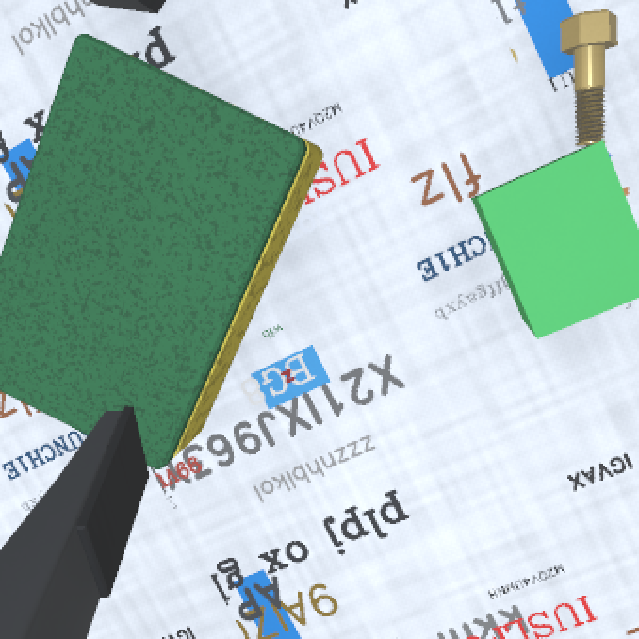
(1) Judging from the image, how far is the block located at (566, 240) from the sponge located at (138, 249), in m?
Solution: 0.109
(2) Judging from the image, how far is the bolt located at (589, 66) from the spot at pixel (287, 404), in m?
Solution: 0.128
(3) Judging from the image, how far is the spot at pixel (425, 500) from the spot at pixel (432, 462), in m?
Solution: 0.013
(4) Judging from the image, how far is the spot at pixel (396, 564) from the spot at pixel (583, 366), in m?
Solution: 0.087
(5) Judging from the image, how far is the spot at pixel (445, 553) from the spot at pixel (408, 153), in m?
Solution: 0.125
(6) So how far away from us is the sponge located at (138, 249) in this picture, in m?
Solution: 0.177
